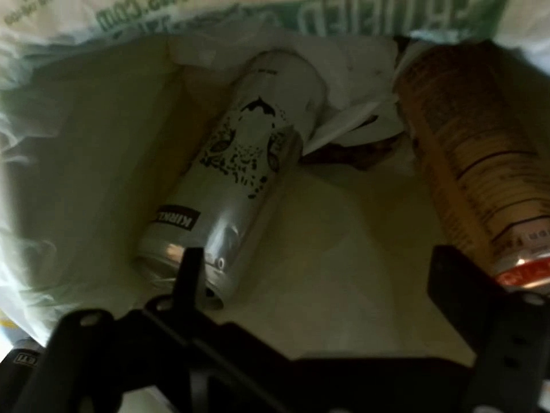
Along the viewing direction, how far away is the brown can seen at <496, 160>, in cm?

around 20.1 cm

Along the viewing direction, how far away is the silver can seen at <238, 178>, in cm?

around 21.1 cm

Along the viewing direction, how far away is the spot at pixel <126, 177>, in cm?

around 20.1 cm

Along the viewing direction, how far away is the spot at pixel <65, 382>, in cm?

around 8.3 cm

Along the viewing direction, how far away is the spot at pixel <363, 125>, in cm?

around 28.9 cm

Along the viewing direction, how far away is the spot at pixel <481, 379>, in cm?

around 8.1 cm

